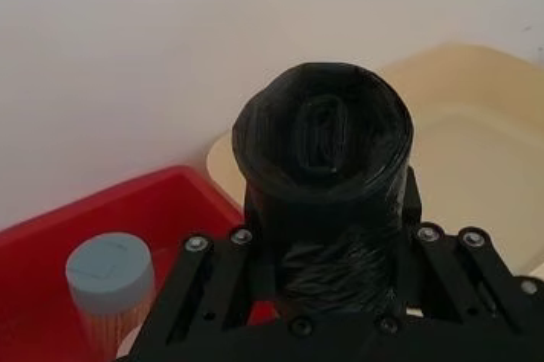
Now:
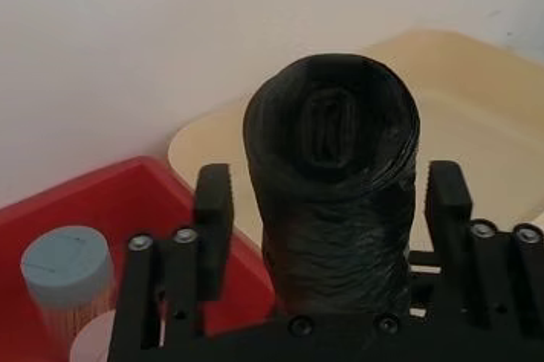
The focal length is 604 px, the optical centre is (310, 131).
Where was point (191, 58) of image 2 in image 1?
[231, 70]
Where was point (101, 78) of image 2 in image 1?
[144, 88]
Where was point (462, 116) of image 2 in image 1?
[494, 132]
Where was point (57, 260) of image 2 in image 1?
[100, 266]
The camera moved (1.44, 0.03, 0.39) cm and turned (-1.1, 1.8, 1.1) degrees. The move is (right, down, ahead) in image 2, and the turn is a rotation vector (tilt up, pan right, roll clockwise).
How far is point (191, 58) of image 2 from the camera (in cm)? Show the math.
In image 1: (231, 70)
Lens distortion: small
Without the rotation = (231, 70) rotated by (1.1, -1.8, -1.1) degrees = (210, 60)
Shift in x = 210 - 191 = 19 px
Pixels from centre = 210 - 310 = -100 px
Depth = (focal length · move right - pixels from centre · move ahead) / shift = (604 · 1.44 - (-100) · 0.39) / 19 = (869.76 - (-39)) / 19 = 908.76 / 19 = 47.8 cm
